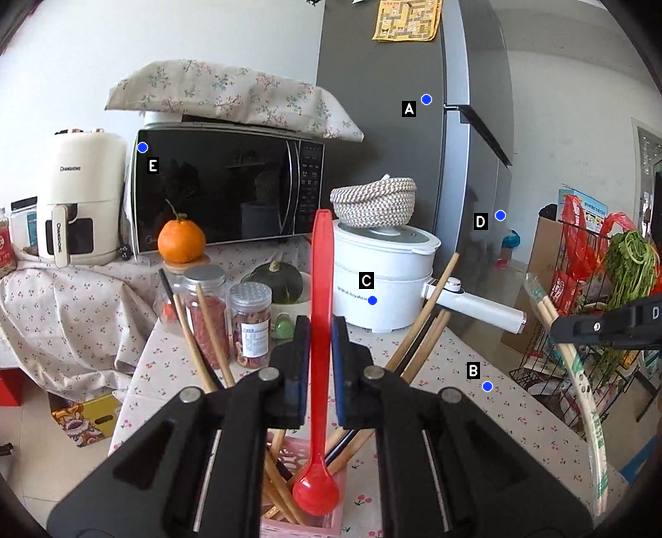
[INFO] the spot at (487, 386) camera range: 31.2 cm
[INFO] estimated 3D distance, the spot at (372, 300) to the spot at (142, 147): 50.5 cm
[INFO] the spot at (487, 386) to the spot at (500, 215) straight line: 88.1 cm
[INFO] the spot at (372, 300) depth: 43.8 cm
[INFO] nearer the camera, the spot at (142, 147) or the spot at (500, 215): the spot at (142, 147)
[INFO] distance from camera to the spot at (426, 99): 53.6 cm
